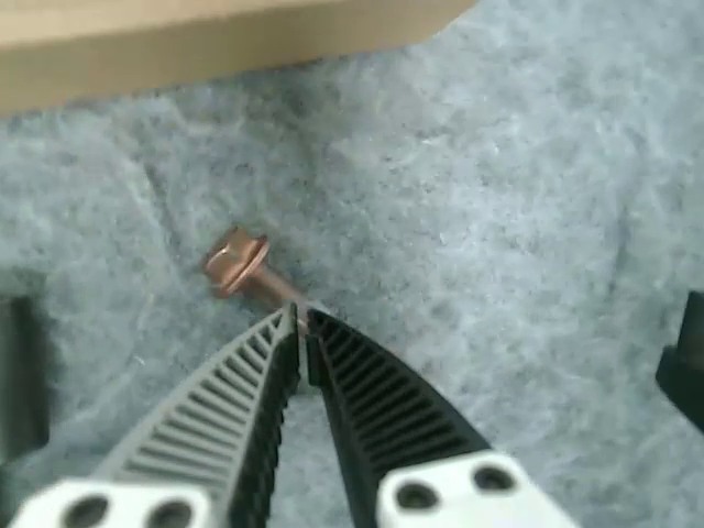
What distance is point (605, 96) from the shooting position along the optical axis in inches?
6.37

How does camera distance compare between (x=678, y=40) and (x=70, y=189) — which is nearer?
(x=70, y=189)

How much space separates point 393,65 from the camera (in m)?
0.143

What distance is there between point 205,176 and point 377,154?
0.048 meters

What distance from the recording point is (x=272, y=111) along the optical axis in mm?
133

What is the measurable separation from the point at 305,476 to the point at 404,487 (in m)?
0.062

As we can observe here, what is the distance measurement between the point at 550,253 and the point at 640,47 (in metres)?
0.078

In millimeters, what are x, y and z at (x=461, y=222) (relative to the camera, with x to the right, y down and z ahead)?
(33, -13, 147)

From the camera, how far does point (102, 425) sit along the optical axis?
0.119 m

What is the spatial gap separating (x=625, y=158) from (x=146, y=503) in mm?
165

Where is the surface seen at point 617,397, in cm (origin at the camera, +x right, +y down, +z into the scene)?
(8.4, 4.1, 15.8)

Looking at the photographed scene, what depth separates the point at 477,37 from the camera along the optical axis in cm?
15.0

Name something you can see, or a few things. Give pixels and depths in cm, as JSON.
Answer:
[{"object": "bolt", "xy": [237, 263], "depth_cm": 12.4}]

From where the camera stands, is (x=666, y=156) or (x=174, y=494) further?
(x=666, y=156)

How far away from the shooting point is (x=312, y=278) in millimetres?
134

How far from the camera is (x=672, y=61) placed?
168mm

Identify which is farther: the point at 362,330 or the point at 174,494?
the point at 362,330

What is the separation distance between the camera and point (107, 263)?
121mm
